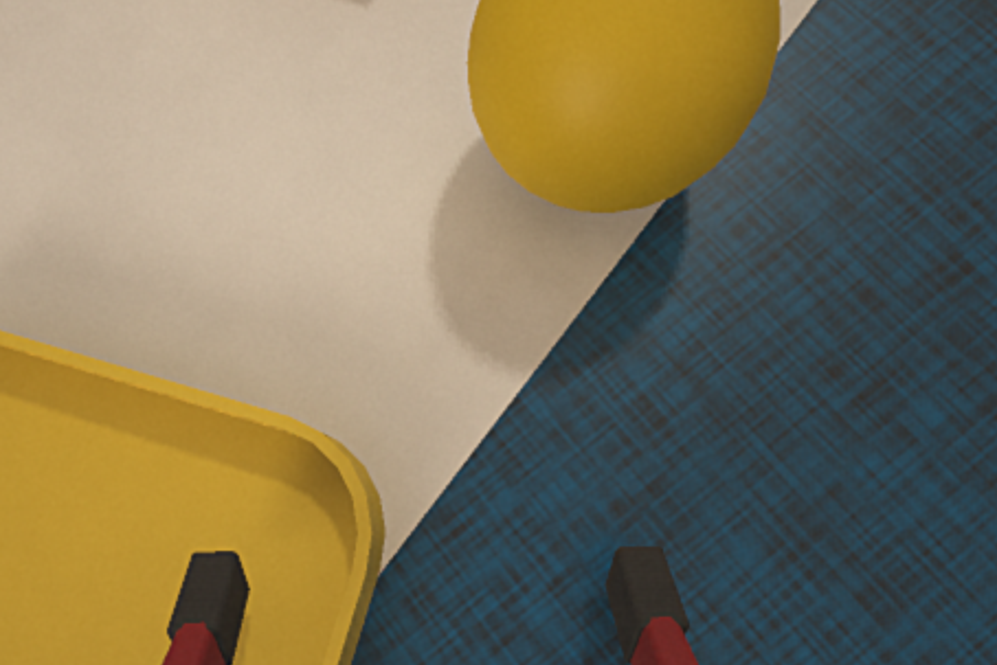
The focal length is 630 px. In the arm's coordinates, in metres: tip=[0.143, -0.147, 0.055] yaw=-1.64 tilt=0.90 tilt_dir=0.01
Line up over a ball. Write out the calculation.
Ball: pixel (624, 42)
Going straight down, the gripper lands at: (433, 564)
Error right in the image ~ 0.036 m
Error up in the image ~ 0.081 m
Image right, in the arm's axes = (cos(yaw), sin(yaw)) = (cos(-1.64), sin(-1.64)) = (-0.069, -0.998)
Image up, in the arm's axes = (-sin(yaw), cos(yaw)) = (0.998, -0.069)
Move = error right * image right + error up * image up = 0.036 * (-0.069, -0.998) + 0.081 * (0.998, -0.069) = (0.078, -0.042) m
Target = tip + move = (0.143, -0.147) + (0.078, -0.042) = (0.221, -0.189) m
Distance to move = sqrt(0.078**2 + (-0.042)**2) = 0.089 m
Lined up before moving (within 0.02 m)? 0.089 >= 0.02, so no
